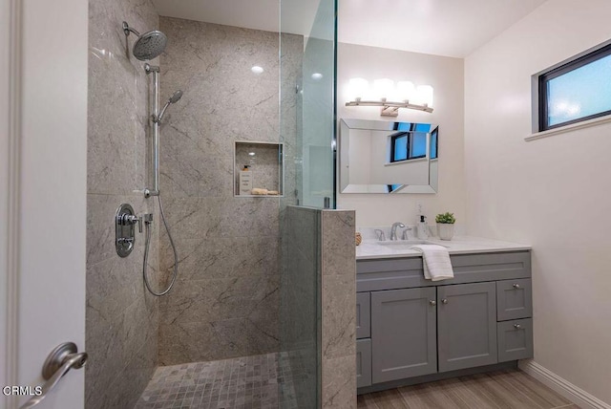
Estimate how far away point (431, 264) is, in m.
1.65
